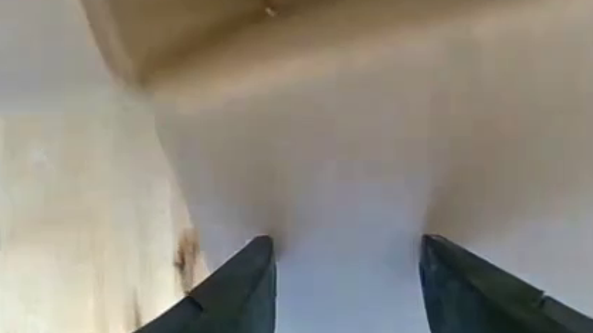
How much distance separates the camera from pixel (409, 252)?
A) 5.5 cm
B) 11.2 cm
B
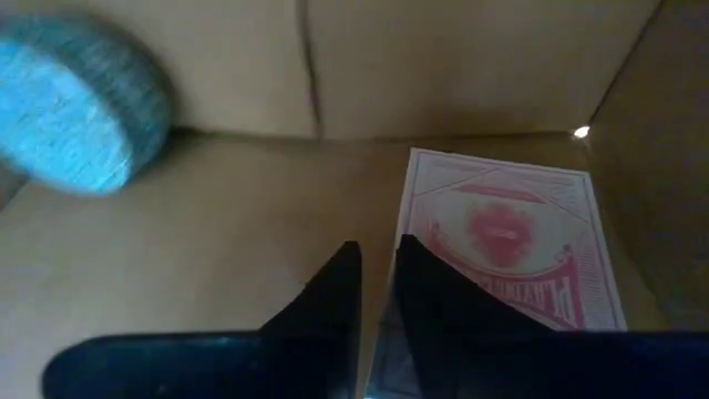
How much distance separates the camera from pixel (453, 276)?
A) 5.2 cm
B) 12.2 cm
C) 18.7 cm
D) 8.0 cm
D
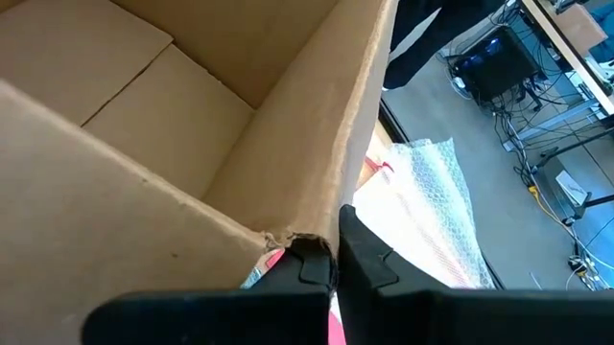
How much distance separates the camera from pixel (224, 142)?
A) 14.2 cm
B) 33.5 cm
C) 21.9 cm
B
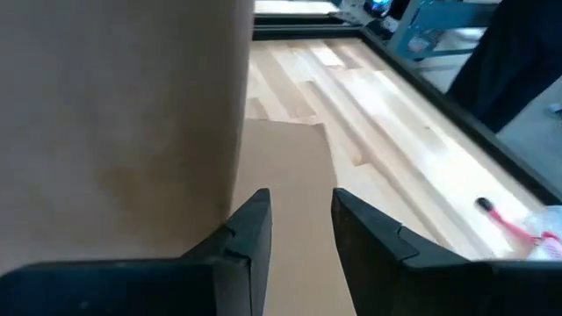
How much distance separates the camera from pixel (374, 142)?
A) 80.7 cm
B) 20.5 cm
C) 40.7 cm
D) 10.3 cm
C
